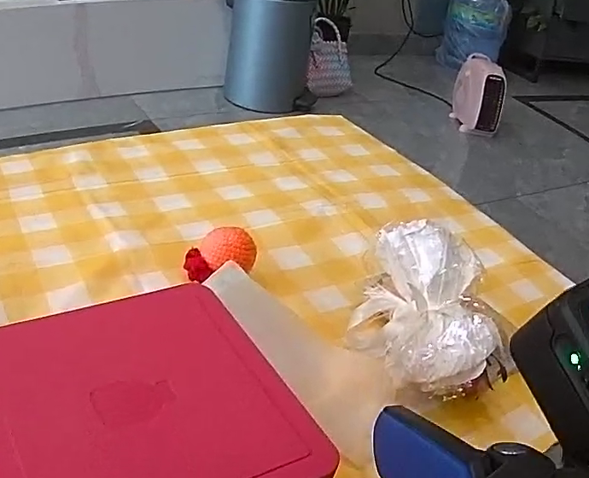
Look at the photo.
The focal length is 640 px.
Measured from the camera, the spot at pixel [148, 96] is 176 cm away.
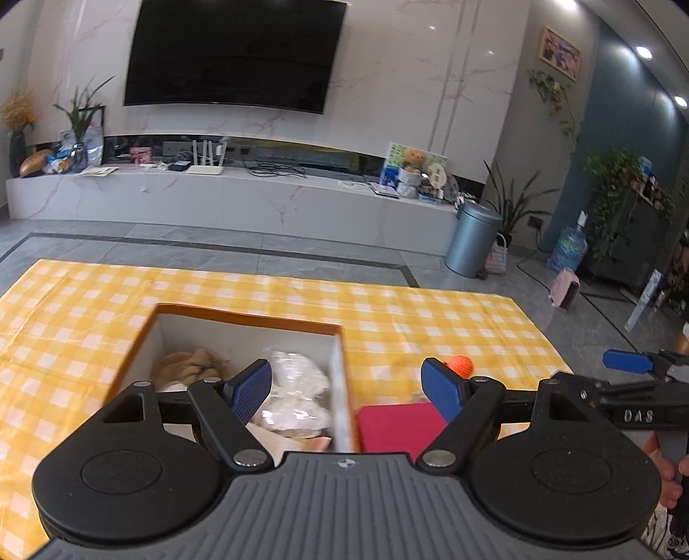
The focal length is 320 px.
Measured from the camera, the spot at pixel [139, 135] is 145 cm away.
